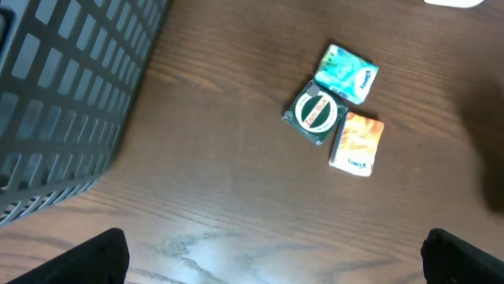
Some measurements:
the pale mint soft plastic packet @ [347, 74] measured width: 7.2 cm
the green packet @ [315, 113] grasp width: 6.3 cm
